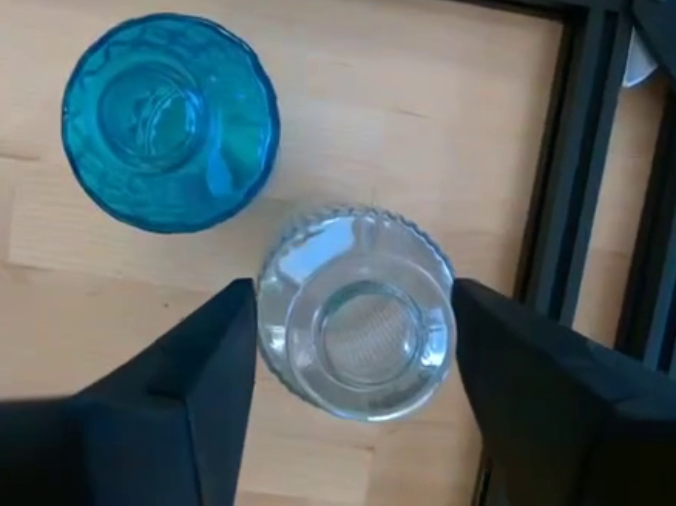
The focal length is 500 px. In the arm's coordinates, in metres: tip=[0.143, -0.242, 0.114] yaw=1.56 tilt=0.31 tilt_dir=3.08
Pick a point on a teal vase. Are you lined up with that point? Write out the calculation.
Teal vase: pixel (169, 121)
Where the gripper would land: (353, 310)
Error right in the image ≈ -0.047 m
Error up in the image ≈ 0.045 m
Image right, in the arm's axes = (cos(yaw), sin(yaw)) = (cos(1.56), sin(1.56)) = (0.011, 1.000)
Image up, in the arm's axes = (-sin(yaw), cos(yaw)) = (-1.000, 0.011)
Move = error right × image right + error up × image up = -0.047 × (0.011, 1.000) + 0.045 × (-1.000, 0.011) = (-0.046, -0.047) m
Target = tip + move = (0.143, -0.242) + (-0.046, -0.047) = (0.097, -0.289) m
Distance to move = √((-0.046)² + (-0.047)²) = 0.066 m
Lined up (within 0.02 m)? 0.066 ≥ 0.02, so no
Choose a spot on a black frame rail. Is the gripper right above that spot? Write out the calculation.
Black frame rail: pixel (585, 182)
Where the gripper would land: (353, 310)
Error right in the image ≈ 0.115 m
Error up in the image ≈ 0.031 m
Image right, in the arm's axes = (cos(yaw), sin(yaw)) = (cos(1.56), sin(1.56)) = (0.011, 1.000)
Image up, in the arm's axes = (-sin(yaw), cos(yaw)) = (-1.000, 0.011)
Move = error right × image right + error up × image up = 0.115 × (0.011, 1.000) + 0.031 × (-1.000, 0.011) = (-0.030, 0.115) m
Target = tip + move = (0.143, -0.242) + (-0.030, 0.115) = (0.113, -0.127) m
Distance to move = √((-0.030)² + 0.115²) = 0.119 m
Lined up (within 0.02 m)? 0.119 ≥ 0.02, so no
